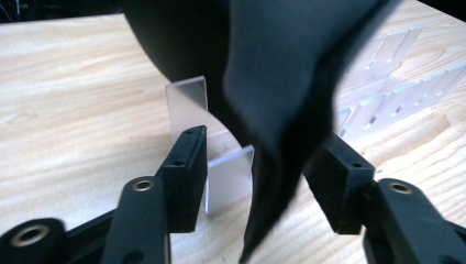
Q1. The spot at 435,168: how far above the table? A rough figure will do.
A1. 0.00 meters.

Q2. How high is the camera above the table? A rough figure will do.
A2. 0.17 meters.

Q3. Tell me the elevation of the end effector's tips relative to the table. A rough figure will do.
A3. 0.08 meters.

